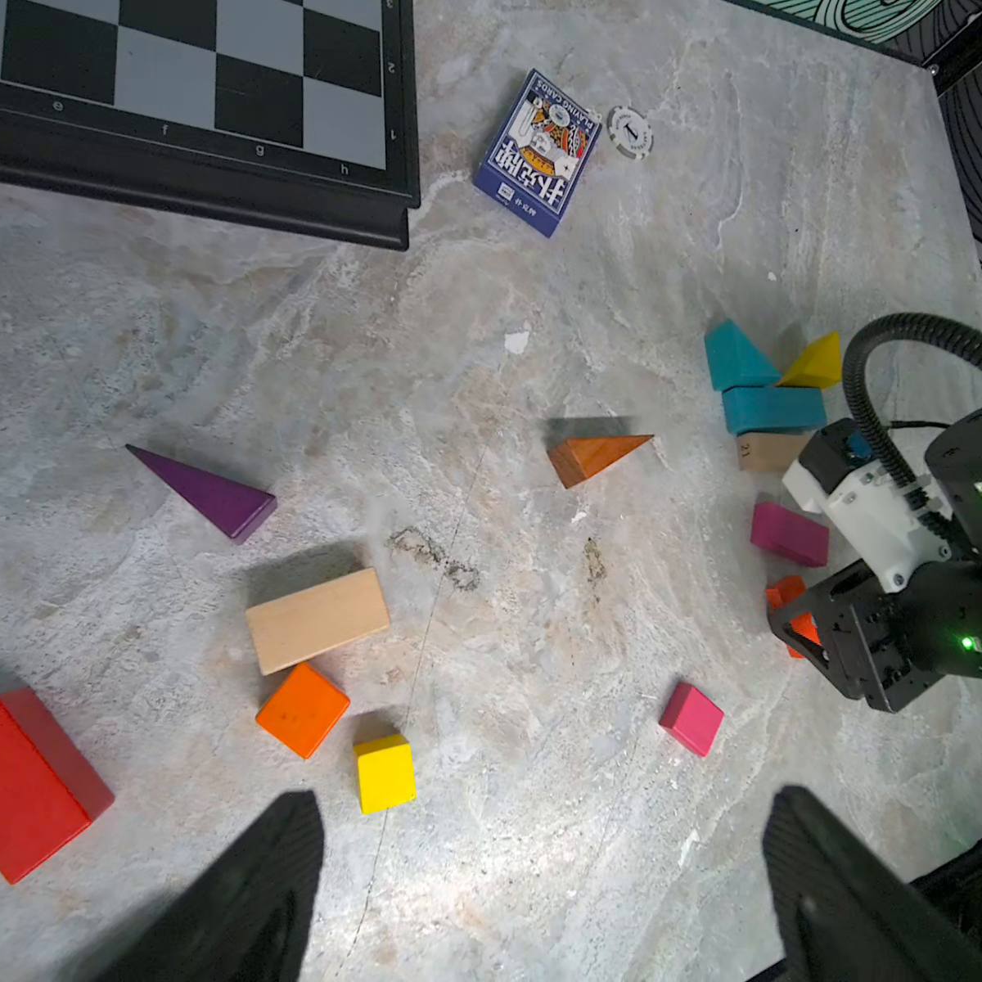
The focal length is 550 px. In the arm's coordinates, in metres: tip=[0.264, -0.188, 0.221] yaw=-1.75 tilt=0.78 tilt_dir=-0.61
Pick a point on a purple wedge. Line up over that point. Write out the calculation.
Purple wedge: pixel (207, 496)
Where the gripper would land: (384, 692)
Offset right in the picture ≈ -0.086 m
Offset up in the picture ≈ 0.084 m
Picture right, in the arm's axes = (cos(yaw), sin(yaw)) = (cos(-1.75), sin(-1.75)) = (-0.178, -0.984)
Picture up, in the arm's axes = (-sin(yaw), cos(yaw)) = (0.984, -0.178)
Move = offset right × picture right + offset up × picture up = -0.086 × (-0.178, -0.984) + 0.084 × (0.984, -0.178) = (0.098, 0.070) m
Target = tip + move = (0.264, -0.188) + (0.098, 0.070) = (0.362, -0.118) m
Length of the move = √(0.098² + 0.070²) = 0.120 m
Lined up before moving (within 0.02 m)? 0.120 ≥ 0.02, so no
